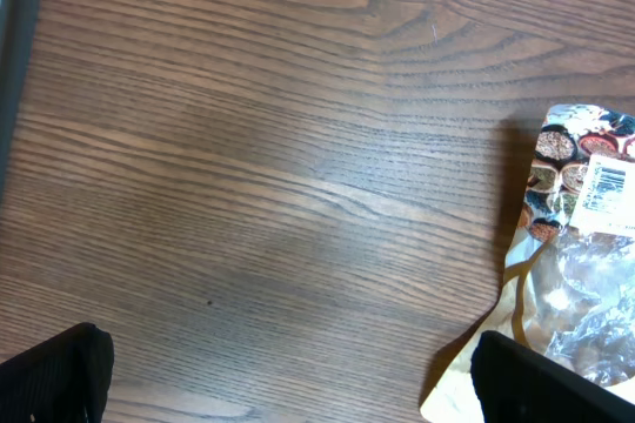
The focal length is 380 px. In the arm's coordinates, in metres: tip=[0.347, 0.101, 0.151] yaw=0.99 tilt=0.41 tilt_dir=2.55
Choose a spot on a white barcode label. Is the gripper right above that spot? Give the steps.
White barcode label: pixel (620, 201)
Where the gripper would land: (286, 253)
Error right in the image ≈ 0.183 m
Error up in the image ≈ 0.036 m
Image right, in the arm's axes = (cos(yaw), sin(yaw)) = (cos(0.99), sin(0.99)) = (0.549, 0.836)
Image up, in the arm's axes = (-sin(yaw), cos(yaw)) = (-0.836, 0.549)
Move = error right * image right + error up * image up = 0.183 * (0.549, 0.836) + 0.036 * (-0.836, 0.549) = (0.070, 0.173) m
Goal = tip + move = (0.347, 0.101) + (0.070, 0.173) = (0.417, 0.274) m
Distance to move = sqrt(0.070^2 + 0.173^2) = 0.187 m
Lined up (within 0.02 m)? 0.187 >= 0.02, so no
